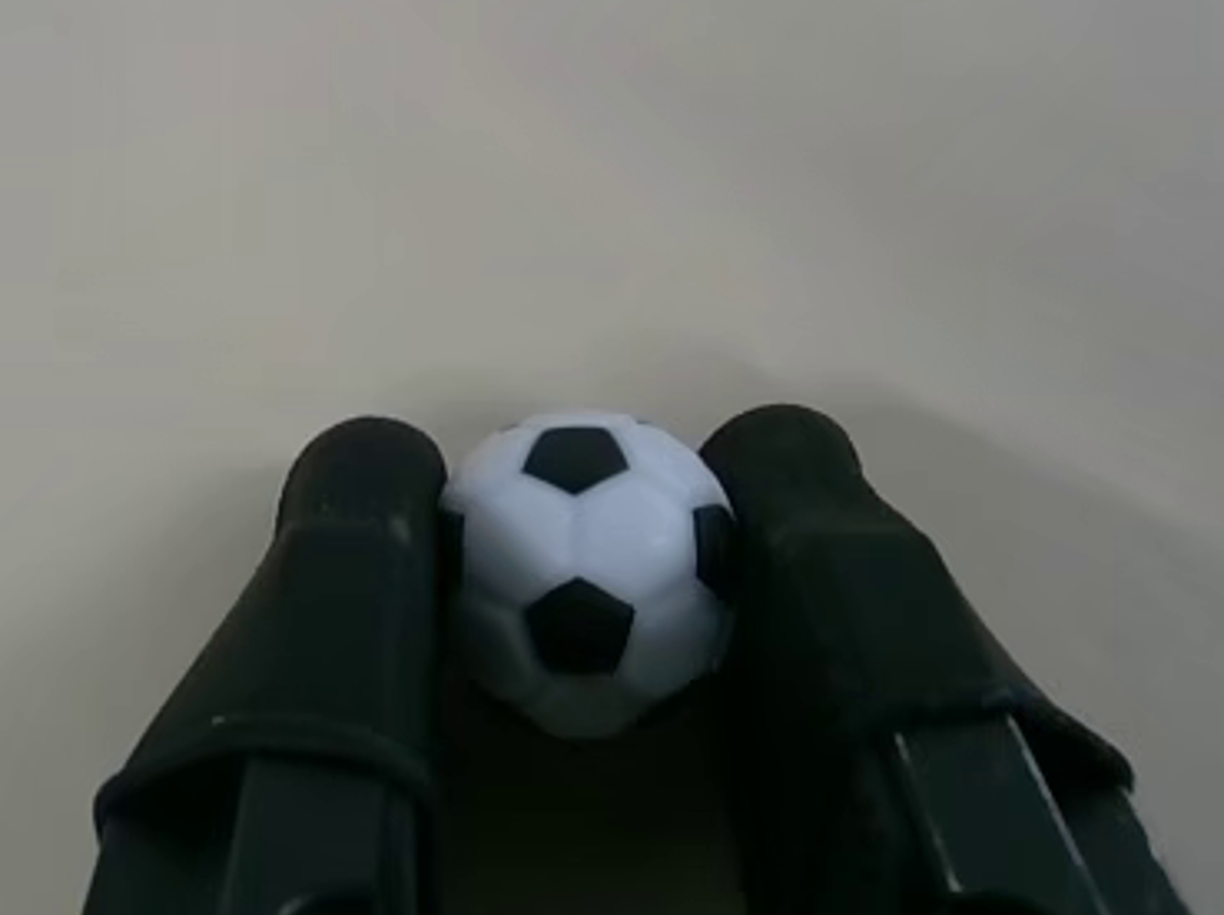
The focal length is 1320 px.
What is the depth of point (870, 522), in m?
0.076
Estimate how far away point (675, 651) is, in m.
0.079
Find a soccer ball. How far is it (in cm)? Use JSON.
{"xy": [592, 528], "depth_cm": 7.9}
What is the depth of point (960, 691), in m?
0.062
